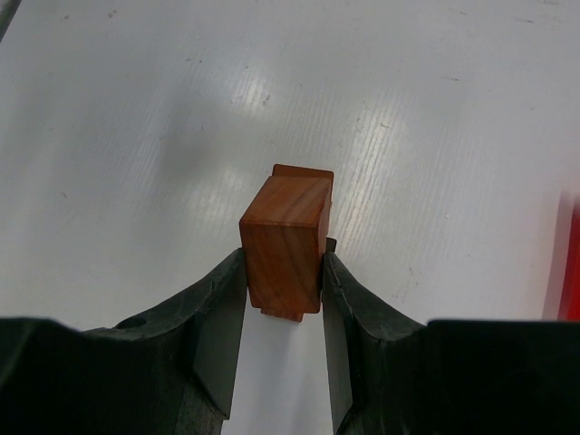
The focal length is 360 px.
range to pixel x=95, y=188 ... 28.0cm
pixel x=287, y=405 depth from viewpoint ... 24.9cm
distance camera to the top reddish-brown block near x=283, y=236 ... 12.8cm
